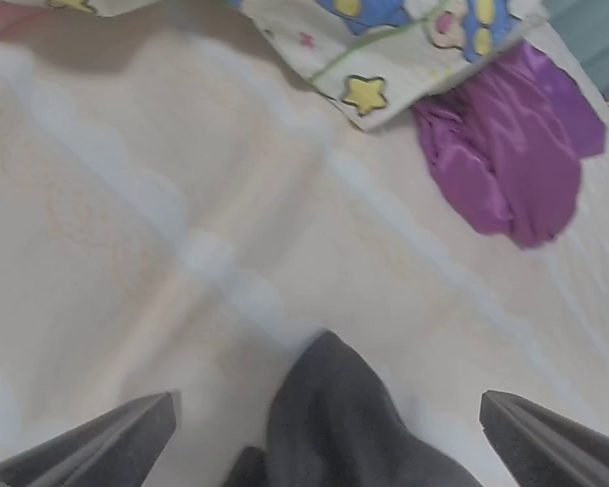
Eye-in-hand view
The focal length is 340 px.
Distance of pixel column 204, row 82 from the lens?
Depth: 0.132 m.
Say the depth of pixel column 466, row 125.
About 0.181 m from the camera.
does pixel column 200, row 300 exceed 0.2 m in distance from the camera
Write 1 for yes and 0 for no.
0
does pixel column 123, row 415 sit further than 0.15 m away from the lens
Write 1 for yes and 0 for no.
0
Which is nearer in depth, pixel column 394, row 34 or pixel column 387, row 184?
Pixel column 394, row 34, by the look of it.
